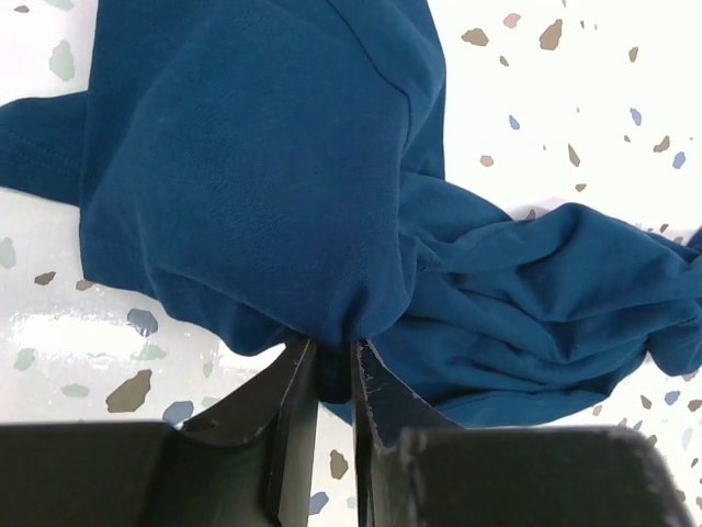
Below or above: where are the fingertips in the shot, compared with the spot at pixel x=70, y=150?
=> Below.
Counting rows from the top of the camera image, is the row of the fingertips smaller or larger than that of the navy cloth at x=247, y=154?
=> Larger.
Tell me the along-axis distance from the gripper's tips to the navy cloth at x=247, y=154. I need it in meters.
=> Approximately 0.051 m.
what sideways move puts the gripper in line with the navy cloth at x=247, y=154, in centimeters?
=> 3.1 cm to the left.
